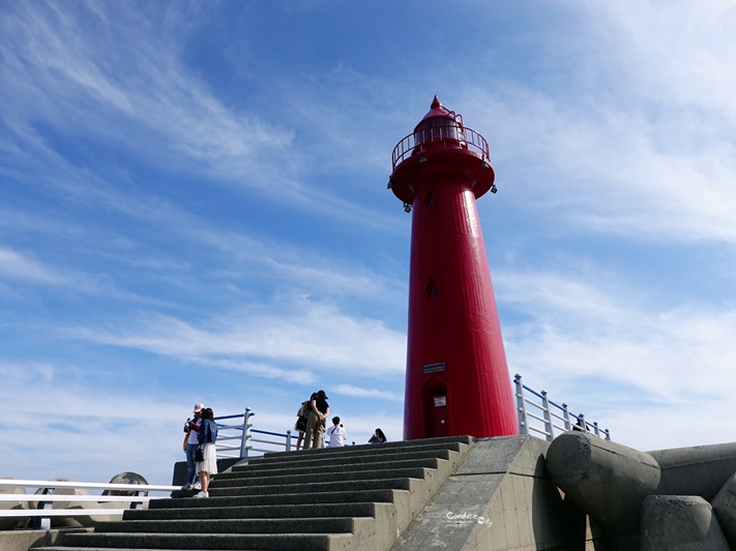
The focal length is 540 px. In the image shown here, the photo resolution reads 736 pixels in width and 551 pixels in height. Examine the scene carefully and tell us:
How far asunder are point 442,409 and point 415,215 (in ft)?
16.1

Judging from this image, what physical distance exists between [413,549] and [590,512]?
341cm

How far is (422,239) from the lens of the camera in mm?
13144

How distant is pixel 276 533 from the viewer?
597cm

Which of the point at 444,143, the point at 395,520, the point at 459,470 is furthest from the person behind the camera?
the point at 444,143

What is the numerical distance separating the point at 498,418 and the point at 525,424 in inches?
29.7

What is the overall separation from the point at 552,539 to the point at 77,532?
6.46 metres

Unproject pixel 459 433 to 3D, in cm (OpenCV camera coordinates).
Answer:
(187, 324, 1107)

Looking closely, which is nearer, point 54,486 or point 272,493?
point 54,486

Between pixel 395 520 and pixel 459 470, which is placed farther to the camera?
pixel 459 470

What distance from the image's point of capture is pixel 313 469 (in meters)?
8.44

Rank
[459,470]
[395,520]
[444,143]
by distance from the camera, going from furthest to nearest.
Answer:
[444,143]
[459,470]
[395,520]

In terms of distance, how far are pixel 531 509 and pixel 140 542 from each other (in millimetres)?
5025

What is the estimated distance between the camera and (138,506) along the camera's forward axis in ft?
27.9

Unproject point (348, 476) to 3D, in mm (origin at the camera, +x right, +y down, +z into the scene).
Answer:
(-272, 2793, 7536)

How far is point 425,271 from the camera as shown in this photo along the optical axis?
12707 mm

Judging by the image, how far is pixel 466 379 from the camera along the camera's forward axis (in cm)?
1140

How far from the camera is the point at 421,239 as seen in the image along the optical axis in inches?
519

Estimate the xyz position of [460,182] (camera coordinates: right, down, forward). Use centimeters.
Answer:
(232, -234, 1360)

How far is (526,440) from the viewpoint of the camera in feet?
25.3

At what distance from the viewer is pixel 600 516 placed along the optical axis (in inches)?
302

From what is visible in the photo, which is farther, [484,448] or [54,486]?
[484,448]

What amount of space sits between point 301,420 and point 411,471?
563 centimetres
